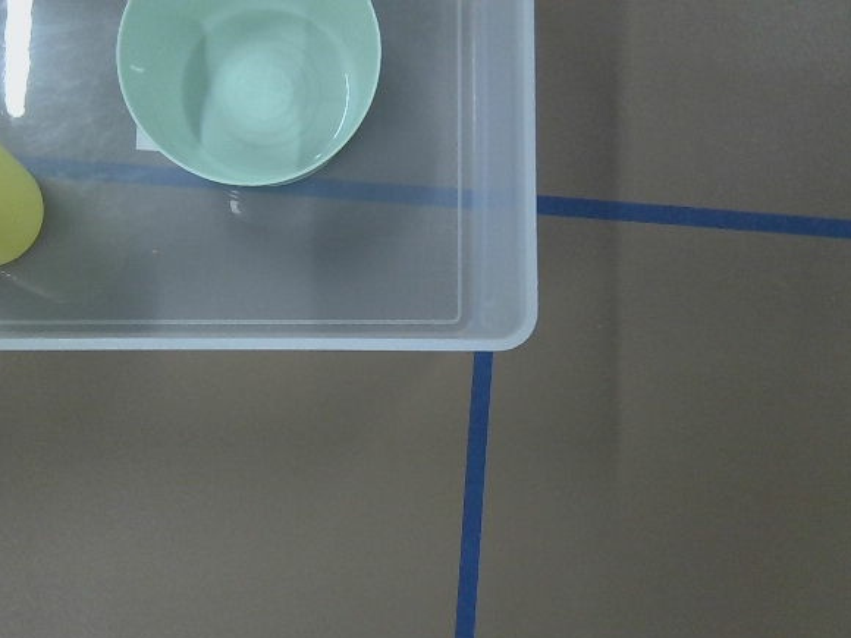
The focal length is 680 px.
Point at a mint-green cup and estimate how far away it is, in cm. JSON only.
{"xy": [248, 91], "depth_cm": 35.1}
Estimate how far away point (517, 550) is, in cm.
35.3
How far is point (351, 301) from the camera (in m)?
0.352
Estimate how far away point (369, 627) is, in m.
0.350
